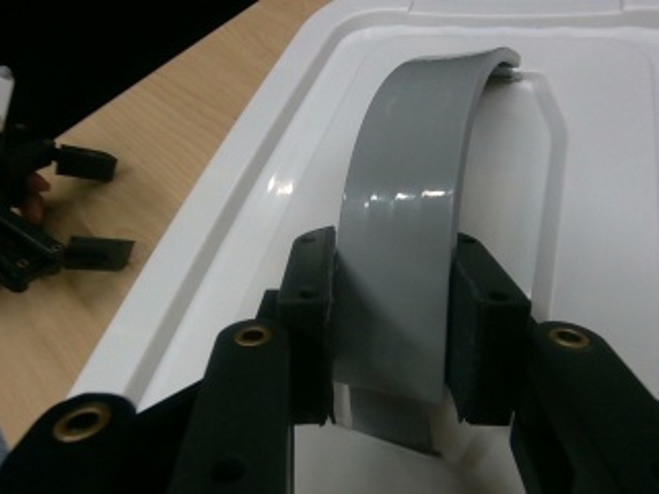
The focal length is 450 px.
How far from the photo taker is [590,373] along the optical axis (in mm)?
63

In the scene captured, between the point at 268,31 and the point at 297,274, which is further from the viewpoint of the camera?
the point at 268,31

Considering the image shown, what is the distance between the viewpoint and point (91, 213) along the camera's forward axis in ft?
1.140

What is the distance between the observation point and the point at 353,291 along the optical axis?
4.10 inches

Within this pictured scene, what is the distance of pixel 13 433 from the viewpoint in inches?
10.18

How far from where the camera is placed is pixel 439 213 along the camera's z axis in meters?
0.096

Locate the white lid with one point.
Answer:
(625, 186)

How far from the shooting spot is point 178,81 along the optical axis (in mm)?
425

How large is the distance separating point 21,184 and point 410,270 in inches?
12.44

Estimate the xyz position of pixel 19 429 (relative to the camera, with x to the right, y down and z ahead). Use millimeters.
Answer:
(-179, 105, 259)

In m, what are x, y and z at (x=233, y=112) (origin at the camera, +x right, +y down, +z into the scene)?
(-0.081, -0.115, 0.382)

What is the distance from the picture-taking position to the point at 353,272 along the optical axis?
0.104 metres

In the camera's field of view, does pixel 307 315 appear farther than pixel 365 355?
No

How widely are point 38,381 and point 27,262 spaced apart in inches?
3.00

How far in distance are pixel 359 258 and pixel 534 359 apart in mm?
45

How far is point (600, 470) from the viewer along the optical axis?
0.048m

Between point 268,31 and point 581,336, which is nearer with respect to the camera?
point 581,336
